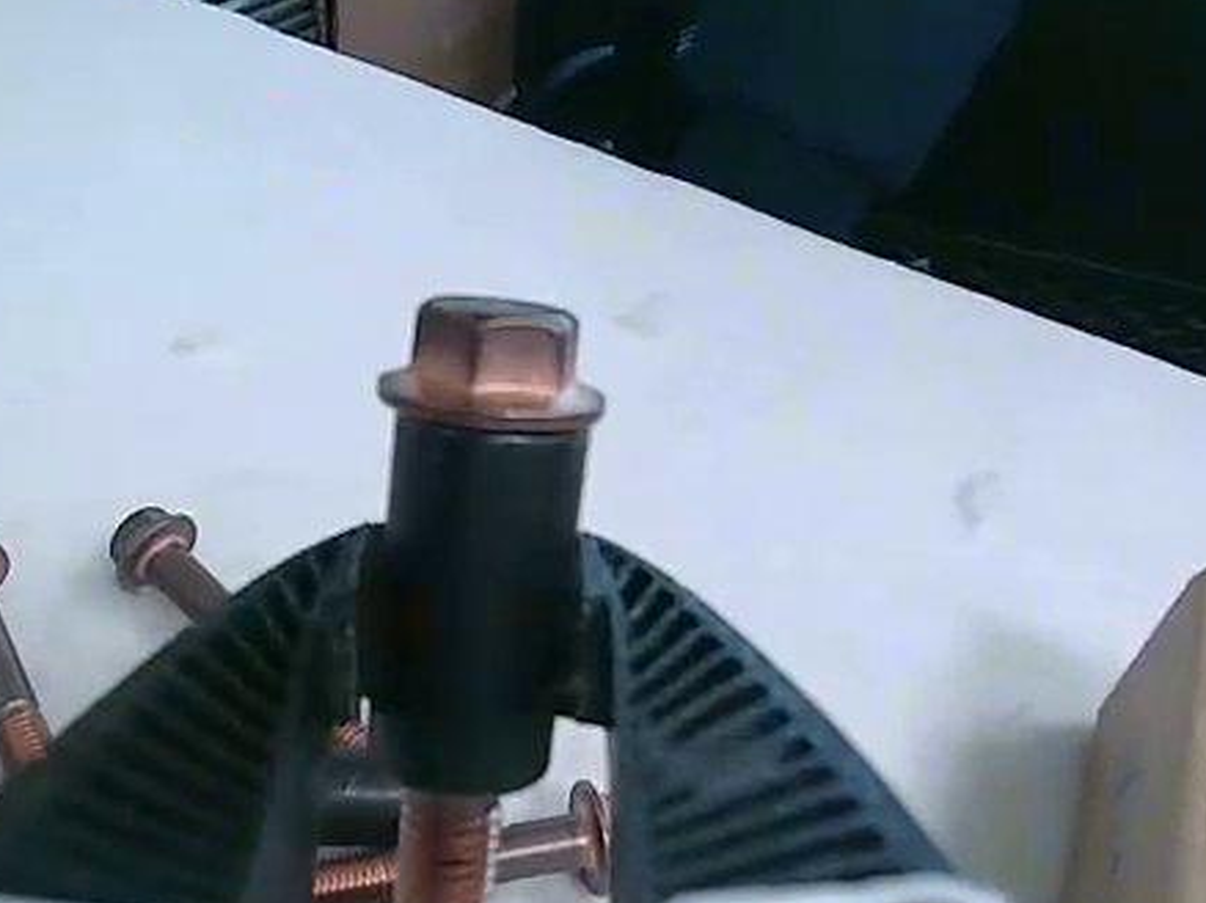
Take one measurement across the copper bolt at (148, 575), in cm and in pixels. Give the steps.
True span ≈ 1.5 cm
Endpoints: (124, 587), (192, 554)
Apparent span = √((192 - 124)² + (587 - 554)²) = 76 px
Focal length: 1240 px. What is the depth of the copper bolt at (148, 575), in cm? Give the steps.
Depth = focal length · true span / apparent span = 1240 · 1.5 / 76 = 24.5 cm
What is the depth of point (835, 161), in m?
0.621
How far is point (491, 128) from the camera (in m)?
0.487
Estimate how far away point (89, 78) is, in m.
0.472
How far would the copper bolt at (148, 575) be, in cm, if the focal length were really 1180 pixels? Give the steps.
Depth = focal length · true span / apparent span = 1180 · 1.5 / 76 = 23.3 cm
